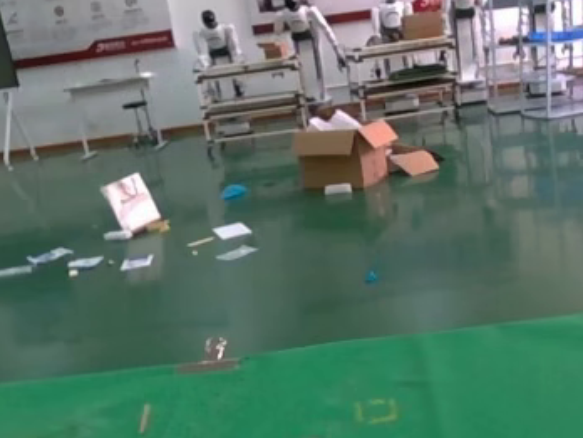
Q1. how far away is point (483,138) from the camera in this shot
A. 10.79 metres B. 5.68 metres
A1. B

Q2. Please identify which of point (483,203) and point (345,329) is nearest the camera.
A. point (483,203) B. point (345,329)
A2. B

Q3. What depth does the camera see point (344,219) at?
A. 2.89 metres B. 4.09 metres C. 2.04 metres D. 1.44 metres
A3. B

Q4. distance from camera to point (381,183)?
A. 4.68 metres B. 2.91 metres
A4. A

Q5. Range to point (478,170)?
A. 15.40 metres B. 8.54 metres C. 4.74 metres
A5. C

